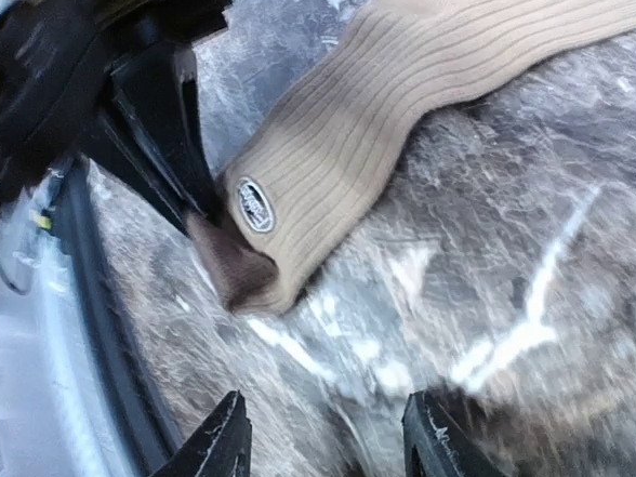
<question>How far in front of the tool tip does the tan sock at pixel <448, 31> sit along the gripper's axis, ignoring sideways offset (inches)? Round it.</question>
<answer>About 3 in.</answer>
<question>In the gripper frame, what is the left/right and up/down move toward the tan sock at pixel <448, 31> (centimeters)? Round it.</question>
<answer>It's 4 cm to the right and 10 cm up.</answer>
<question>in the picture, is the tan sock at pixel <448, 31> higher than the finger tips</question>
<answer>Yes.</answer>
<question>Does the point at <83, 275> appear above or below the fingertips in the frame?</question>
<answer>In the frame, the point at <83, 275> is above the fingertips.</answer>
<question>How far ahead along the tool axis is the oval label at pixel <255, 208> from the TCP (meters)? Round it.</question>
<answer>0.07 m or so.</answer>
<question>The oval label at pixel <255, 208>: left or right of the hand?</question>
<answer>Looks like left.</answer>
